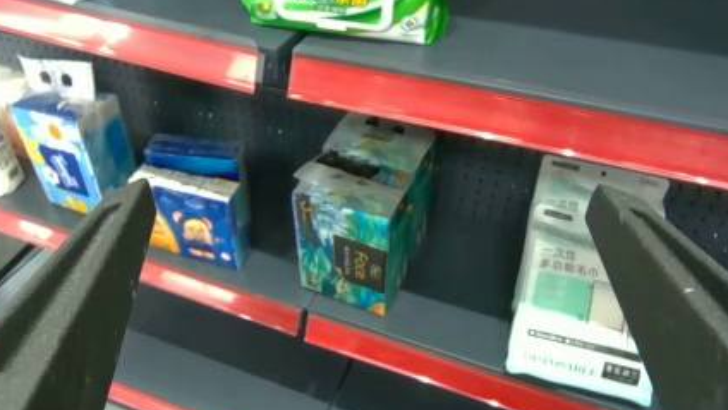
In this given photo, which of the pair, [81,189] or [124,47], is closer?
[124,47]

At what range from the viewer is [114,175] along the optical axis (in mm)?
851

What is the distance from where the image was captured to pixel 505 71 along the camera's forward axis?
50.1 centimetres

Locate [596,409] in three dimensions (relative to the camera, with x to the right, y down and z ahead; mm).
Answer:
(277, 244, 681)

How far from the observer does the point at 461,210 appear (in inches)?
34.83

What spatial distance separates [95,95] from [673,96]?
0.724 meters

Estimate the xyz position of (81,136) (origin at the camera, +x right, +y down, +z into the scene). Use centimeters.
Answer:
(-39.0, -9.5, 76.8)

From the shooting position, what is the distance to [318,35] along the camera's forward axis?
55.3cm

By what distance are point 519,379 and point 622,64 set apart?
0.390 m

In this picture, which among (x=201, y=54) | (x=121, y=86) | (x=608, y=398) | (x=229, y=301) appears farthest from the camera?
(x=121, y=86)

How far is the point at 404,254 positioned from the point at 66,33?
0.480 metres

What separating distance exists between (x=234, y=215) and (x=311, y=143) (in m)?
0.203

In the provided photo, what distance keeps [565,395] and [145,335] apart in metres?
0.798

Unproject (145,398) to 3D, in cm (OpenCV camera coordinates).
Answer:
(-40.0, 35.5, 100.5)

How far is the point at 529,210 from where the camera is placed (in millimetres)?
849

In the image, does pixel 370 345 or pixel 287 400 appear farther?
pixel 287 400

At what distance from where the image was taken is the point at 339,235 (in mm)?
700

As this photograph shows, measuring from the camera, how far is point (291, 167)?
0.945 m

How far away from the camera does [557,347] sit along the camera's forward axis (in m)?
0.700

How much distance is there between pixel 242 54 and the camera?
0.526 meters

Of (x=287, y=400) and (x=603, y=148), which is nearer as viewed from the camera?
(x=603, y=148)

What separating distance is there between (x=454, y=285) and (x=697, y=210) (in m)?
0.341

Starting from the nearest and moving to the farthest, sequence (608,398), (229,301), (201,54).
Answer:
(201,54) < (608,398) < (229,301)
